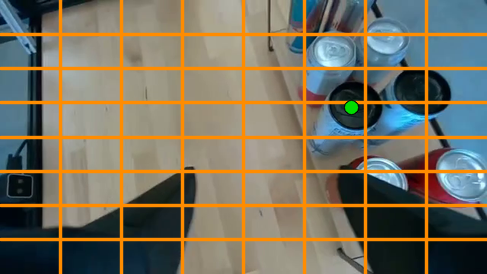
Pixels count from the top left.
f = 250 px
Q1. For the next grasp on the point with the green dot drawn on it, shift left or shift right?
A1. Right.

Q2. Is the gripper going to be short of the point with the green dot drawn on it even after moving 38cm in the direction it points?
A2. No.

